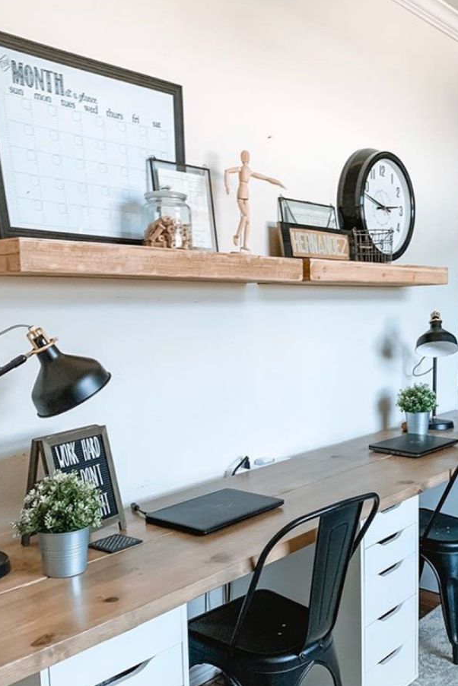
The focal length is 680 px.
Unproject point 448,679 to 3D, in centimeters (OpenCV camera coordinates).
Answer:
(77, 118, 235)

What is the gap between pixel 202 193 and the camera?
2.22m

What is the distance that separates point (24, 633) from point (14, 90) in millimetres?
1279

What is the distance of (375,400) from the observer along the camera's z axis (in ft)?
10.3

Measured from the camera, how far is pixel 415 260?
338 centimetres

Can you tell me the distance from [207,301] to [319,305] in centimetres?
65

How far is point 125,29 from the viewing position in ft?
6.67

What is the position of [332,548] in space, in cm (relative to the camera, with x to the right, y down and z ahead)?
(26, 51, 167)

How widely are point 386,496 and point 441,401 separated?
171 cm

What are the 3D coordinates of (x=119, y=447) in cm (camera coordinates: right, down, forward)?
(-33, 31, 204)

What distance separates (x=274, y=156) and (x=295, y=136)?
0.53 feet

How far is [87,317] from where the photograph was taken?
6.41ft

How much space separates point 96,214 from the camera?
1.91m

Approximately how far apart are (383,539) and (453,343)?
1219mm

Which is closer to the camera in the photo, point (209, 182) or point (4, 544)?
point (4, 544)

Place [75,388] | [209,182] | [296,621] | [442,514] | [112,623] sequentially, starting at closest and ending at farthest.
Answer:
[112,623] → [75,388] → [296,621] → [209,182] → [442,514]

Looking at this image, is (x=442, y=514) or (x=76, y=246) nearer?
(x=76, y=246)

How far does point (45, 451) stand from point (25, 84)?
93 centimetres

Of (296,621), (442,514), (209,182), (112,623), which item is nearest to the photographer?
(112,623)

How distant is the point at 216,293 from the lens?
7.71ft

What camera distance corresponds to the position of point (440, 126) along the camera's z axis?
11.6ft

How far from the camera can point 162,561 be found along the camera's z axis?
5.18 ft

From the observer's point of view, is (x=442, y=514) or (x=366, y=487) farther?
(x=442, y=514)
